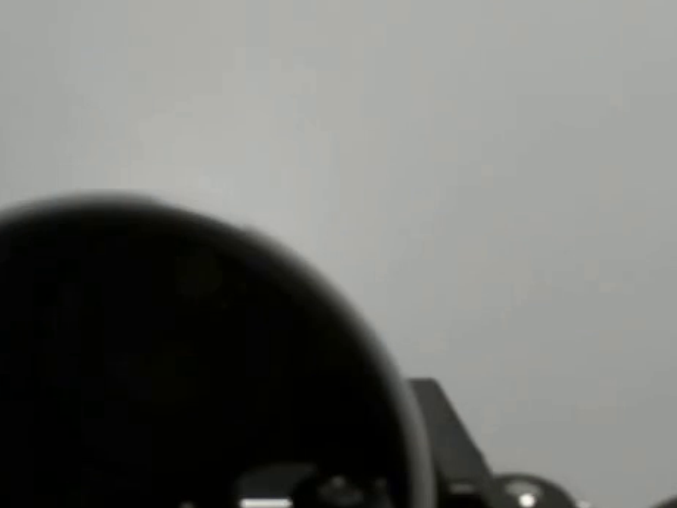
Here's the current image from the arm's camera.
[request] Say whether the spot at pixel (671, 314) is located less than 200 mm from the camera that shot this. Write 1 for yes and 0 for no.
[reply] 0
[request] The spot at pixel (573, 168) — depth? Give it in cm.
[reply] 26.9 cm
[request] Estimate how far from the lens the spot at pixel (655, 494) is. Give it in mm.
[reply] 283 mm
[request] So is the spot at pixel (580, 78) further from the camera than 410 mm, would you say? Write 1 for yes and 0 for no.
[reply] 0
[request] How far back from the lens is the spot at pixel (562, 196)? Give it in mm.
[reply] 269 mm
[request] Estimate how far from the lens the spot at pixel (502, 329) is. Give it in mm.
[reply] 272 mm
